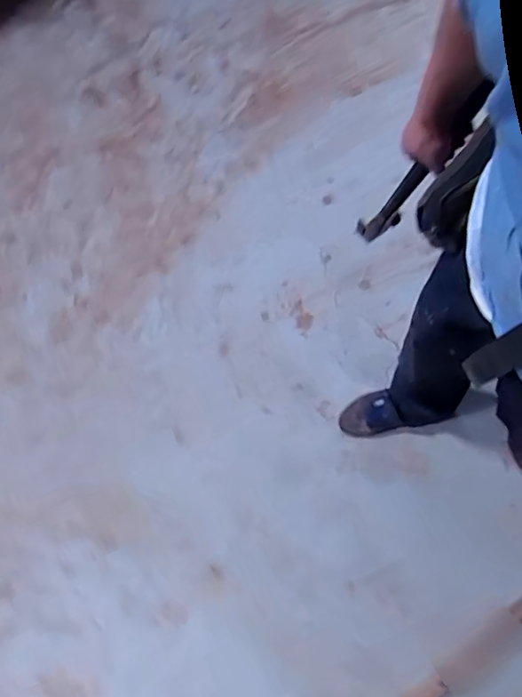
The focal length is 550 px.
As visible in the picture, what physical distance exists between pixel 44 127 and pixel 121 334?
2.387 ft

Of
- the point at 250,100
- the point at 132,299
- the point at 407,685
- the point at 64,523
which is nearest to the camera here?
the point at 407,685

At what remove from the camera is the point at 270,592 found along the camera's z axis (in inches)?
49.26

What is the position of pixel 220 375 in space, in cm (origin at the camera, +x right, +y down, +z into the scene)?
(-10.2, 6.8, 137.8)

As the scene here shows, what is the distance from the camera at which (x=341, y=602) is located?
1.217 metres

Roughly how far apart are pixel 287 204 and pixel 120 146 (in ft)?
1.787

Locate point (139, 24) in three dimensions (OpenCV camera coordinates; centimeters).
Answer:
(-39.1, -104.3, 176.4)

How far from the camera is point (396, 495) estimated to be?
1.273m

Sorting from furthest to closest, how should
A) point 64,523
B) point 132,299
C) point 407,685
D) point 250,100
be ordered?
point 250,100, point 132,299, point 64,523, point 407,685

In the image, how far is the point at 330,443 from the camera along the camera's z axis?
131.8 centimetres

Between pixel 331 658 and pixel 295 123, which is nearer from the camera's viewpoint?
pixel 331 658

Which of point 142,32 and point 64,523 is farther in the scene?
point 142,32

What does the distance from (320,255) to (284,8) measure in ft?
2.827

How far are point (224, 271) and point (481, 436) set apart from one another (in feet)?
2.518

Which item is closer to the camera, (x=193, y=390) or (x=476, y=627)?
(x=476, y=627)

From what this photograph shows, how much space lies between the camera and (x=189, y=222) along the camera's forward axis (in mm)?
1527

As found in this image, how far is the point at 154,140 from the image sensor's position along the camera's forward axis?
1.637 metres

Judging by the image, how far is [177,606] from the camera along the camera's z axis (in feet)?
4.228

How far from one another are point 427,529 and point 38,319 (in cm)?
113.9

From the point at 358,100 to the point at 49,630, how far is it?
1.605m

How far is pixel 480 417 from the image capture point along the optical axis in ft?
4.183

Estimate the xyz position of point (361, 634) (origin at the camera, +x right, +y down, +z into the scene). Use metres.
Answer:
(0.219, 0.620, 1.190)

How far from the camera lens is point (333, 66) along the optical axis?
5.418ft
